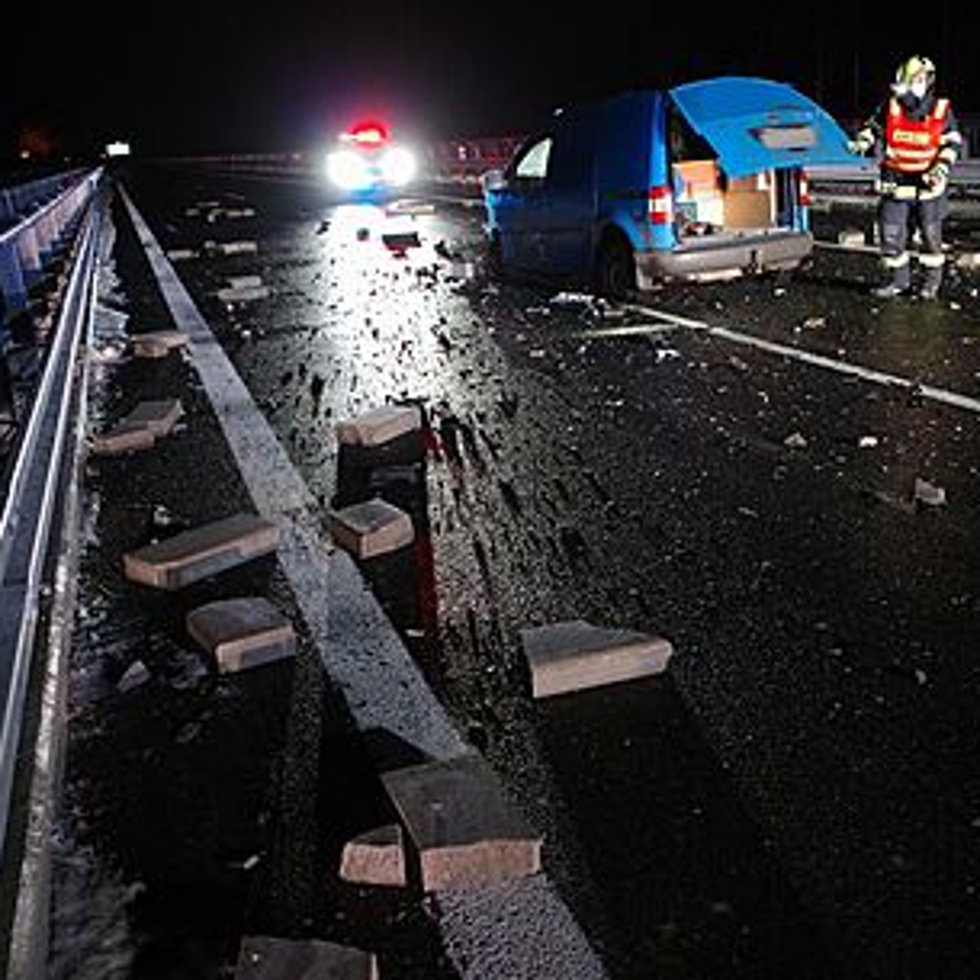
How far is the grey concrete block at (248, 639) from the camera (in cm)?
385.7
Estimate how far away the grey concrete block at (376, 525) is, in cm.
481.2
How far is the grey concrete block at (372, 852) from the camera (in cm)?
268.4
